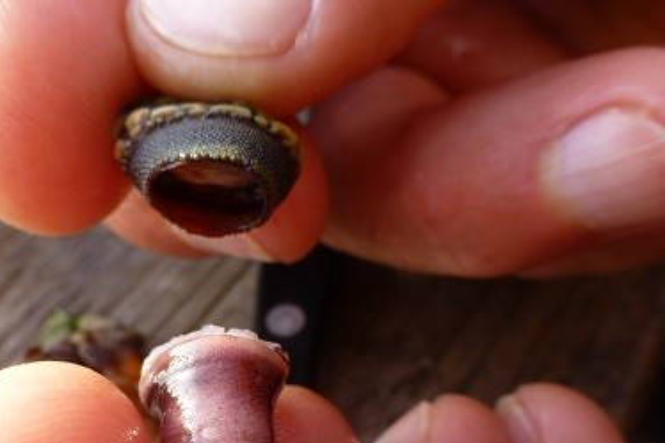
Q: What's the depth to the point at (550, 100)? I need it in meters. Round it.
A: The distance from the camera to the point at (550, 100) comes out to 0.16 m.
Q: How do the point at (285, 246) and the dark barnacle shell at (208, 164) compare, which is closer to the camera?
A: Depth-wise, of the point at (285, 246) and the dark barnacle shell at (208, 164), the nearer is the dark barnacle shell at (208, 164).
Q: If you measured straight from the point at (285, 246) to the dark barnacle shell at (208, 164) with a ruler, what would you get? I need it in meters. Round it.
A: The distance from the point at (285, 246) to the dark barnacle shell at (208, 164) is 0.03 m.
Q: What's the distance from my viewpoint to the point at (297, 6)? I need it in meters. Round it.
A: In camera coordinates, the point at (297, 6) has a depth of 0.14 m.
